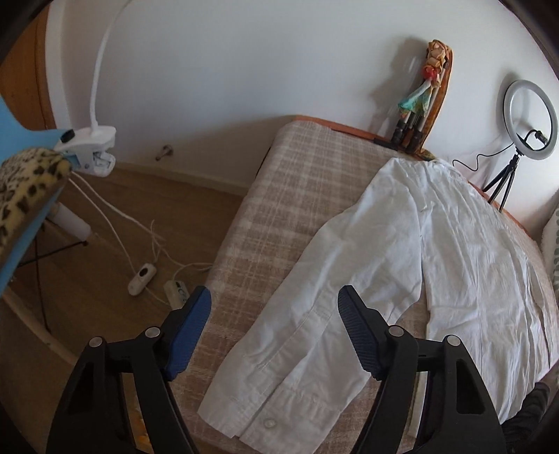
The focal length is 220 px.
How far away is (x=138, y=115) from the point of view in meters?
0.572

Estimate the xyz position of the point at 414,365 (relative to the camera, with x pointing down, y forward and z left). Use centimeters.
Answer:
(4.5, 5.0, -4.7)

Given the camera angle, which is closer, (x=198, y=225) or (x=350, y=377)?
(x=350, y=377)

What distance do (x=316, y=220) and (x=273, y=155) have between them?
14.3 cm

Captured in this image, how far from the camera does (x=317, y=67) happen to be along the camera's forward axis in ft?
1.293

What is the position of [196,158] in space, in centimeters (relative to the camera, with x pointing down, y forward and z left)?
(-25.4, 68.3, 27.4)

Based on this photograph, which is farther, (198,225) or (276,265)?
(198,225)

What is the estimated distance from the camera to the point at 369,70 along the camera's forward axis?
0.362 m

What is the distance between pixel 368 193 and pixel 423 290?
0.136 m

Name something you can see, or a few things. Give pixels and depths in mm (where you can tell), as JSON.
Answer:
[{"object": "switch", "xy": [142, 279], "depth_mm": 521}, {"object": "blue chair", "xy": [24, 243]}, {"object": "clip-on lamp", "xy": [94, 147]}, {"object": "white shirt", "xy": [465, 265]}, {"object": "bed", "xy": [290, 196], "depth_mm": 254}, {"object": "leopard-print cloth", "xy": [24, 189]}]

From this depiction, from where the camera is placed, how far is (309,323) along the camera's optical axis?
0.144 m

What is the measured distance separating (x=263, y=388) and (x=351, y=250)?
0.140 m

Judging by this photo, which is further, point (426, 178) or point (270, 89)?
point (270, 89)

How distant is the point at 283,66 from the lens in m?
0.411

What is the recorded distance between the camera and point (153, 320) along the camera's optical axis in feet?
1.585

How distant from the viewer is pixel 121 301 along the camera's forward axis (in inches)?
19.25

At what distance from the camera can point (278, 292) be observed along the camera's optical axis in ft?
0.530

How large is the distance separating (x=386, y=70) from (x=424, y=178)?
0.280 metres
